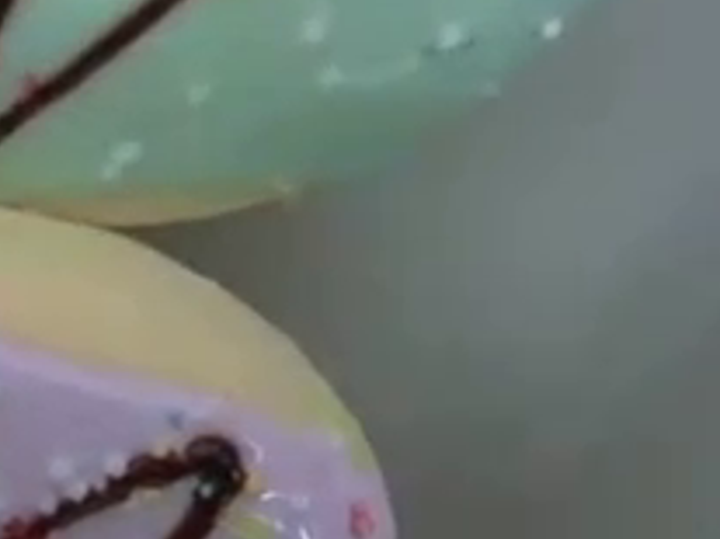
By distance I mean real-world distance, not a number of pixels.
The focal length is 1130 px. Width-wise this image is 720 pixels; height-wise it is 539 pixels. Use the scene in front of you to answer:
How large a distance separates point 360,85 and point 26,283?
0.027 meters

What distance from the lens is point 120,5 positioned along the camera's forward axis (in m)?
0.072

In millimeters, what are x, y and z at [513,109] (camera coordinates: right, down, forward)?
(14, -15, 121)

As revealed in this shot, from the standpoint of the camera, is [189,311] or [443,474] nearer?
[189,311]

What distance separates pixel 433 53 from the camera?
0.082 m

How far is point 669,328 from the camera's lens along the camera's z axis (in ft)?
0.422

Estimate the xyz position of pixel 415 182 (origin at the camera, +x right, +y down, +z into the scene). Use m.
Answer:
(0.005, -0.009, 0.122)

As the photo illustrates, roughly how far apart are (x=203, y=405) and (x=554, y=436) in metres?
0.069

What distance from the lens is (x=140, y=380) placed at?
7.1cm

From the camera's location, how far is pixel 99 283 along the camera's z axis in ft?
0.243

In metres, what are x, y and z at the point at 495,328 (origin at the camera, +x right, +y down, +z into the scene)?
(0.014, 0.007, 0.129)

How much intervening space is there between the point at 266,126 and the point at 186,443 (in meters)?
0.023

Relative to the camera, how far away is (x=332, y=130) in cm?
8.3

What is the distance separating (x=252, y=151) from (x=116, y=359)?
0.063ft

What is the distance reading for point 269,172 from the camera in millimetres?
84

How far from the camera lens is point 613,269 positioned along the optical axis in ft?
0.420

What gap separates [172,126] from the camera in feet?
0.256

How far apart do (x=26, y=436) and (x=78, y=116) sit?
0.87 inches

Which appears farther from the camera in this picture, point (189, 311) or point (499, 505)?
point (499, 505)
